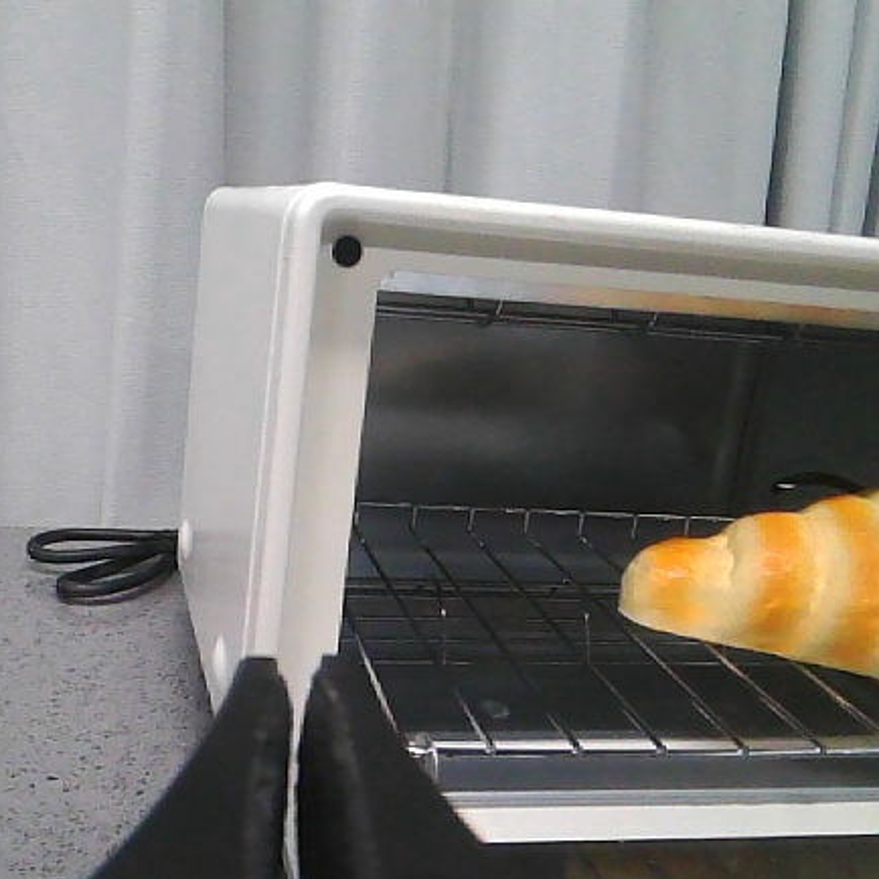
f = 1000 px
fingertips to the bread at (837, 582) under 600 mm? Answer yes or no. Yes.
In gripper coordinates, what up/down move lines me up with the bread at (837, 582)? Down by 68 mm.
